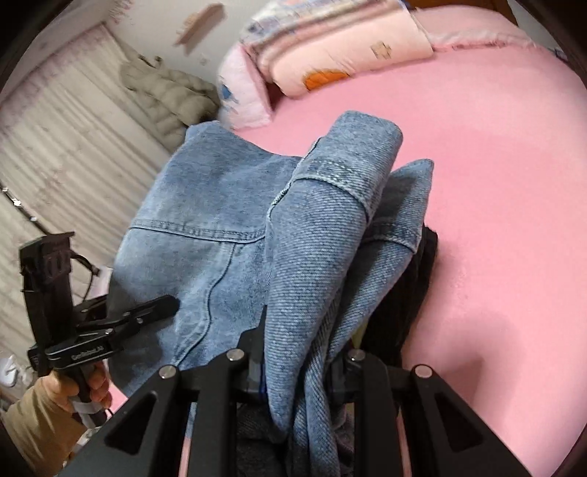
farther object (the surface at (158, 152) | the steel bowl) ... Steel bowl not visible
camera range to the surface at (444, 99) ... 319 mm
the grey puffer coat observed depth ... 989 mm
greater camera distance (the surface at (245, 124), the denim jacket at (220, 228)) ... The surface at (245, 124)
